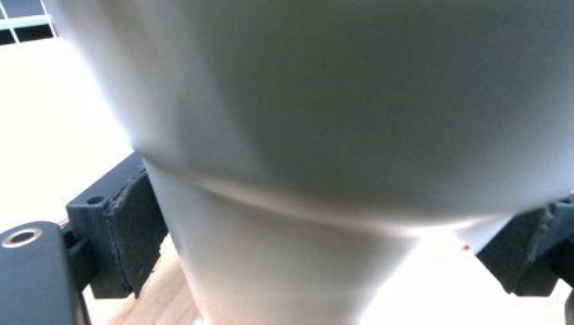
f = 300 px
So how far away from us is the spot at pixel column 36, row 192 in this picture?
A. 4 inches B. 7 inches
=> B
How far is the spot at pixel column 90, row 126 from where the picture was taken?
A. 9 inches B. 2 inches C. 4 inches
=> A
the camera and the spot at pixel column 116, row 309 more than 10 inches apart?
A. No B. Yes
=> A
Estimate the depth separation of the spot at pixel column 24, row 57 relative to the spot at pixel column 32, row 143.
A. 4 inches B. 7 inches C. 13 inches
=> A
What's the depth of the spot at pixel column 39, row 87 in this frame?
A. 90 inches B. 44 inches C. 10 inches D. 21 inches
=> C
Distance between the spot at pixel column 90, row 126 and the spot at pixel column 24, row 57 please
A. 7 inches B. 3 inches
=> A
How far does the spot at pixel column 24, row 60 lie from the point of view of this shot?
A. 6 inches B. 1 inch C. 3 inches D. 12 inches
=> D
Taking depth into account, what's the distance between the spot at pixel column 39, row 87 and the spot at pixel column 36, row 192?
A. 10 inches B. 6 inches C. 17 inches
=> B
